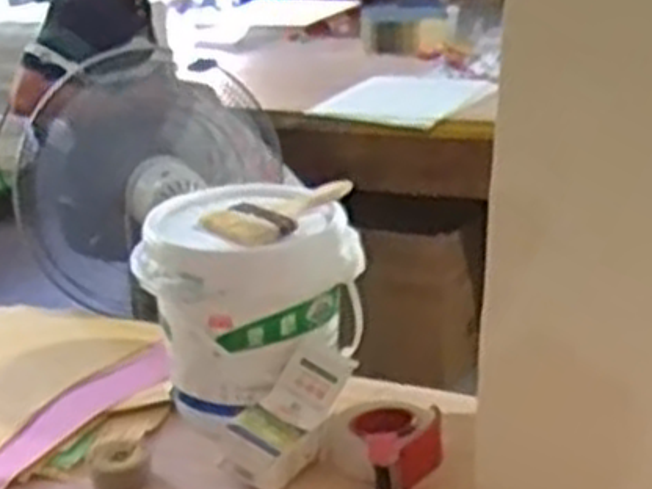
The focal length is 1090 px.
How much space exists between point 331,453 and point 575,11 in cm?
55.5

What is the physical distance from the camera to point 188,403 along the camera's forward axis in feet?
4.574

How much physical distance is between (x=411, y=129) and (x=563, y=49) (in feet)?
5.943

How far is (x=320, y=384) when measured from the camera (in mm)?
1284

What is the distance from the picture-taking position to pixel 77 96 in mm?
2663

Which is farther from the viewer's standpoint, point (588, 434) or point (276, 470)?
point (276, 470)

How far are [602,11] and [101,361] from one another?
81.6cm

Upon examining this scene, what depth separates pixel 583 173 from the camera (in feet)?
3.357

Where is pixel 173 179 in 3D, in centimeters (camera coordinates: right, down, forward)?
(-22.7, -9.5, 162.4)

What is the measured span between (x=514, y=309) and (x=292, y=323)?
12.94 inches

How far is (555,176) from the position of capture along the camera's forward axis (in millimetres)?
1026

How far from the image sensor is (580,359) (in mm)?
1057

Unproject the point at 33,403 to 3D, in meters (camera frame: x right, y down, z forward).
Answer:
(-0.374, 0.203, 1.368)

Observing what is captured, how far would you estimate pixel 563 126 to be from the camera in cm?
101.5

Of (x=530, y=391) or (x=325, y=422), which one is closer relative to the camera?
(x=530, y=391)

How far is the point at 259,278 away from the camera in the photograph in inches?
49.91

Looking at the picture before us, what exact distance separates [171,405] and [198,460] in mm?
139

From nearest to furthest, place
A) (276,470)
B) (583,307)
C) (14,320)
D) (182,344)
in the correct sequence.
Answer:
(583,307) < (276,470) < (182,344) < (14,320)

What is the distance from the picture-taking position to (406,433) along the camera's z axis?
124.9 cm

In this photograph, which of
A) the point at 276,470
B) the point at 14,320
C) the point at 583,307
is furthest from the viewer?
the point at 14,320

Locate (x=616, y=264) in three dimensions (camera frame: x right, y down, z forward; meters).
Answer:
(0.272, 0.020, 1.033)

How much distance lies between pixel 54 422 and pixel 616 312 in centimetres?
70.1
